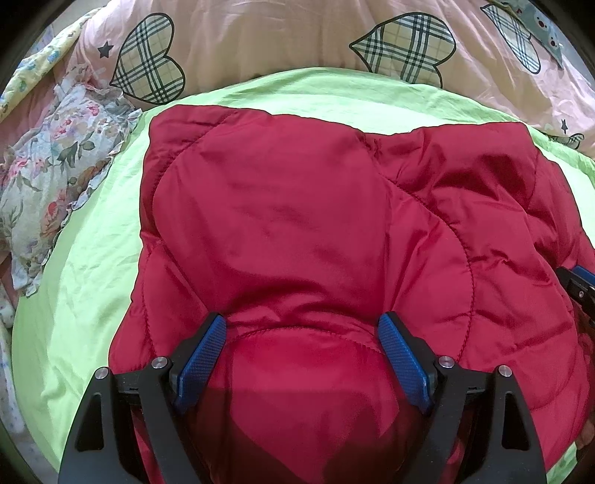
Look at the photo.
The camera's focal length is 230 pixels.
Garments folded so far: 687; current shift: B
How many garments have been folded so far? So far, 687 garments have been folded.
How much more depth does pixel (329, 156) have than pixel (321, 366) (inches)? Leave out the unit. 1.2
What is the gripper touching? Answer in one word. Garment
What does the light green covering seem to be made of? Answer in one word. Fabric
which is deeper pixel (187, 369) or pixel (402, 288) pixel (402, 288)
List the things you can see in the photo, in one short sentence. There is a red quilted garment, a light green sheet, pink bedding with plaid hearts, a ruffled floral cloth, and black gripper jaws with blue pads.
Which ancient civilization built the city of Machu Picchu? The Inca
